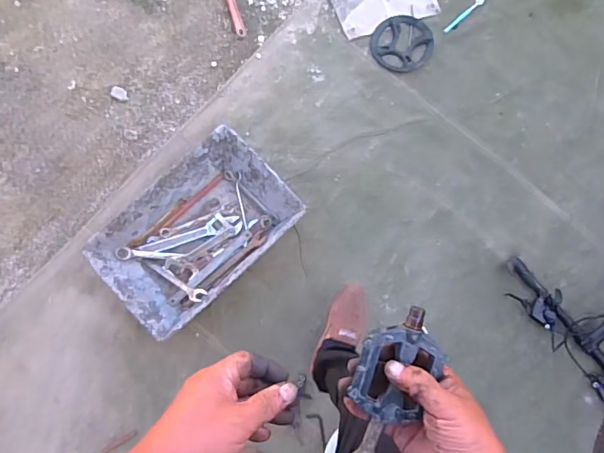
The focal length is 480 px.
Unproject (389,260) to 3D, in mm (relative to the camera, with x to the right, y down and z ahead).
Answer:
(238, 92, 1278)

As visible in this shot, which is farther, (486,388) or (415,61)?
(415,61)

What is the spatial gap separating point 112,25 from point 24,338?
2.888 ft

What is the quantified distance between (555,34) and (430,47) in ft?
1.314

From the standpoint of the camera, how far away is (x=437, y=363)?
401 mm

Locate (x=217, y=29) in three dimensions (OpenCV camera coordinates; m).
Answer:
(-0.240, -0.562, 1.406)

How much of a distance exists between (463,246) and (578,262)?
0.347m

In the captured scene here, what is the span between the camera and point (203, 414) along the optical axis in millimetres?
365

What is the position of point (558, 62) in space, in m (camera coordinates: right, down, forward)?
(0.770, -0.490, 1.407)

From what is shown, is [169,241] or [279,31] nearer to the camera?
[169,241]

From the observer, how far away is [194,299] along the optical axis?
3.910ft

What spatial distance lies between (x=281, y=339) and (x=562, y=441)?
0.793 metres

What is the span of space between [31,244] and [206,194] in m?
0.485

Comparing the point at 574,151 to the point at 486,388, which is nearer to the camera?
the point at 486,388

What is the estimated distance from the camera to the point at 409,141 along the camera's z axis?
1339 millimetres

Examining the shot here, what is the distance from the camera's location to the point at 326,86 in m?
1.375

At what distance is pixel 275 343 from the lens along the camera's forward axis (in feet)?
3.952

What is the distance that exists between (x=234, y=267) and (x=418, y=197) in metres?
0.541

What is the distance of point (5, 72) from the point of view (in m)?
1.375

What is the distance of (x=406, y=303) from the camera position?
1.247 metres

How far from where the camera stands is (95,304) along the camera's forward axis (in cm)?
126.0
